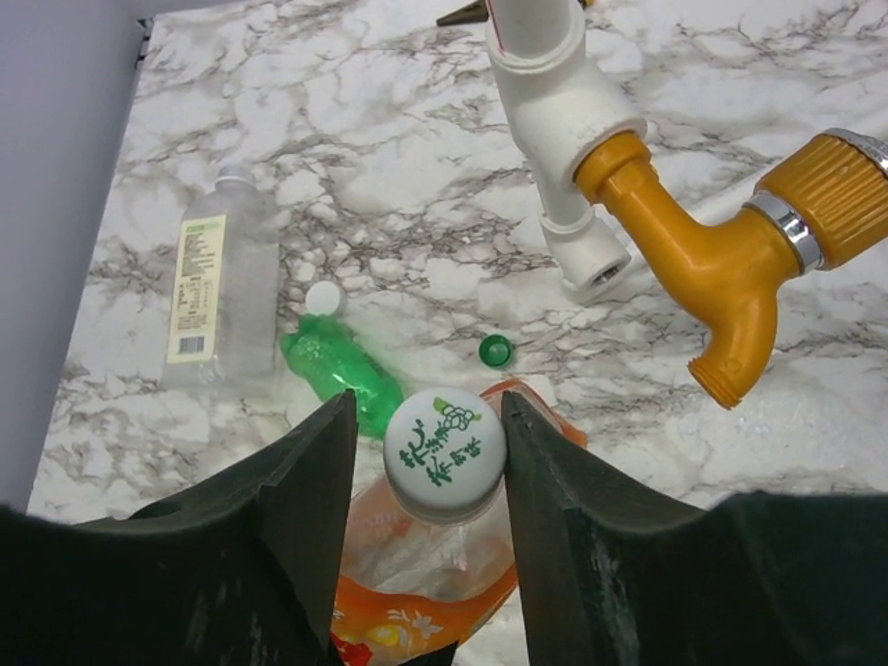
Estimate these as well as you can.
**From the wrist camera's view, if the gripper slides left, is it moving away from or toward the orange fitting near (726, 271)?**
away from

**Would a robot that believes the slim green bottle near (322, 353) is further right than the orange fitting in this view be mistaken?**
yes

